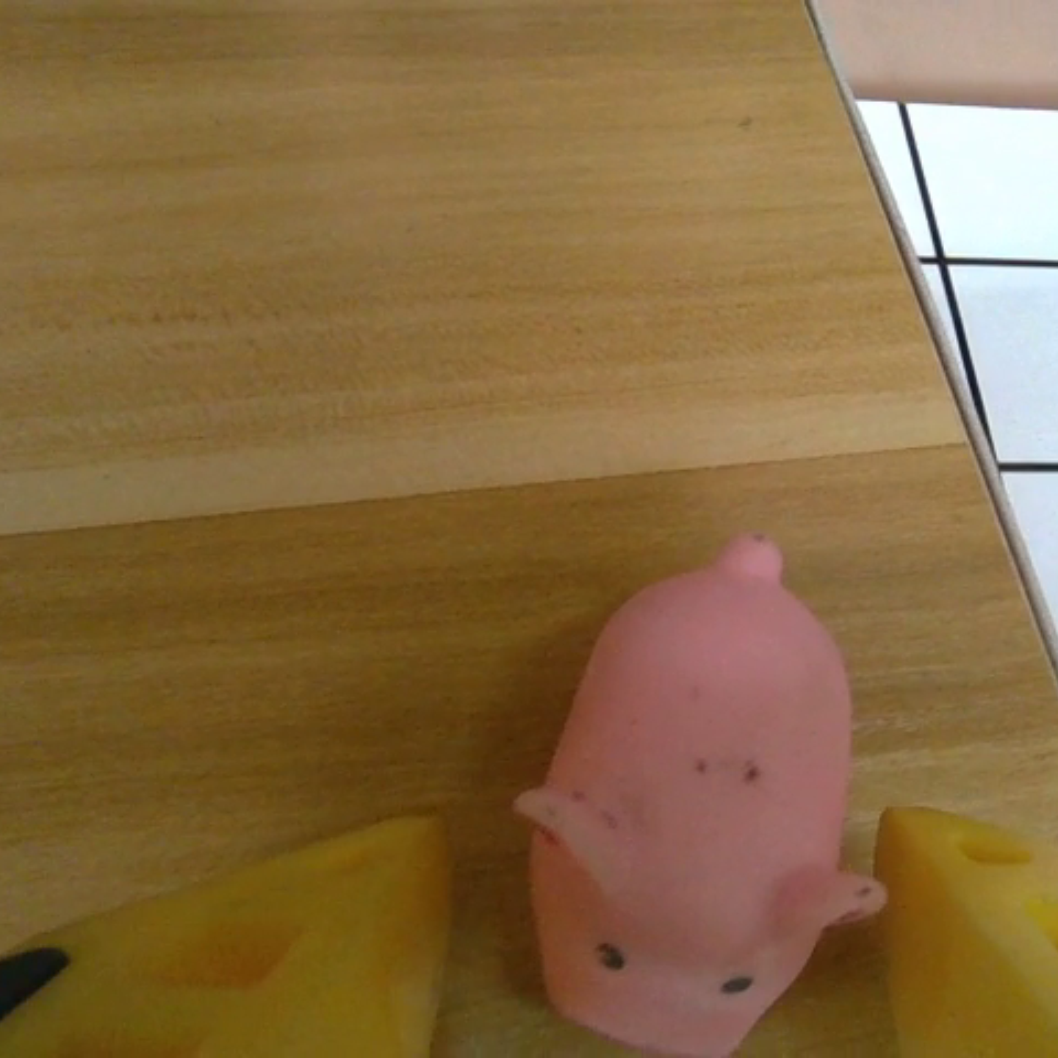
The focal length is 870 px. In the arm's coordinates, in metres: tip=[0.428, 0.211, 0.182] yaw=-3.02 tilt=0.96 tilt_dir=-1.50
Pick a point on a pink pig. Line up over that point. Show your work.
Pink pig: pixel (688, 810)
Spot straight below the gripper: (660, 859)
Offset right in the image ≈ 0.001 m
Offset up in the image ≈ 0.001 m
Image right, in the arm's axes = (cos(yaw), sin(yaw)) = (cos(-3.02), sin(-3.02)) = (-0.993, -0.121)
Image up, in the arm's axes = (-sin(yaw), cos(yaw)) = (0.121, -0.993)
Move = offset right × image right + offset up × image up = 0.001 × (-0.993, -0.121) + 0.001 × (0.121, -0.993) = (-0.001, -0.001) m
Target = tip + move = (0.428, 0.211) + (-0.001, -0.001) = (0.427, 0.210) m
Distance to move = √((-0.001)² + (-0.001)²) = 0.001 m
Lined up before moving (within 0.02 m)? 0.001 < 0.02, so yes
